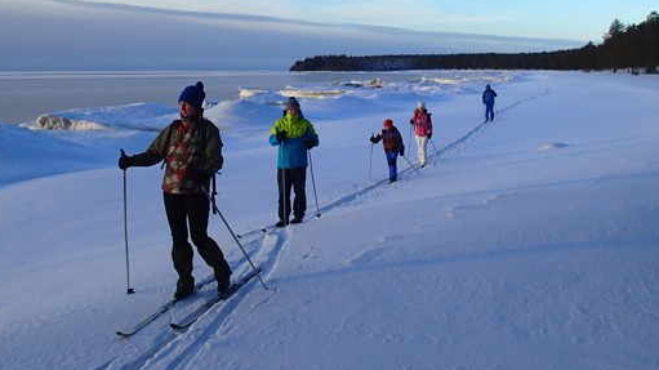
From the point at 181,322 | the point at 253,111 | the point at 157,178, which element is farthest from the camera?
the point at 253,111

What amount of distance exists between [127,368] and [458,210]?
4.99 m

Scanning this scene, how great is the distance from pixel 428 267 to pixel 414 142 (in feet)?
47.4

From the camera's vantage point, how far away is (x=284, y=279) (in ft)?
19.4

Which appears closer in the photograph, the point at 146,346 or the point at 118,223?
the point at 146,346

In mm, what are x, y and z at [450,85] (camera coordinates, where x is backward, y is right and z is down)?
(-71332, 14923, -12228)

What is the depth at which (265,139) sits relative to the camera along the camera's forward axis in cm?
2465

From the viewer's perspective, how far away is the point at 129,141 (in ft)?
75.6

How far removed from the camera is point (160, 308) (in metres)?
5.43

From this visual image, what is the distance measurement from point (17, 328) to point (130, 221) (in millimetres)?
5347

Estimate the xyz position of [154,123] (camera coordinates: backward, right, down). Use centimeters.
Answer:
(-3045, -870, -313)

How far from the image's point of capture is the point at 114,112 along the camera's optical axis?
107ft

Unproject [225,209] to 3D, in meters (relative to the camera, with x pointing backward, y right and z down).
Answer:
(-10.99, -1.88, 0.44)

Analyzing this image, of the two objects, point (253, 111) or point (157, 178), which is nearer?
point (157, 178)

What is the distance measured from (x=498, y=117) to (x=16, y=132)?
2051cm

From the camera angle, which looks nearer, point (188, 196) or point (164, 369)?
point (164, 369)

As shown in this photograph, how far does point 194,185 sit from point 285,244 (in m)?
2.31

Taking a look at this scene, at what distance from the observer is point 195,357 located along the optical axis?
4.28 m

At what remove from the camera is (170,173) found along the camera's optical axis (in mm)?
5351

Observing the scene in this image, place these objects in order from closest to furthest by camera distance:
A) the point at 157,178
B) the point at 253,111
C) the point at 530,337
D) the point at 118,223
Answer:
the point at 530,337 < the point at 118,223 < the point at 157,178 < the point at 253,111

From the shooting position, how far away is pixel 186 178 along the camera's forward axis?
532 cm

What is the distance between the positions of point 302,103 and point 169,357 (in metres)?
36.5

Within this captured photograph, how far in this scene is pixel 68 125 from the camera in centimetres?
2718
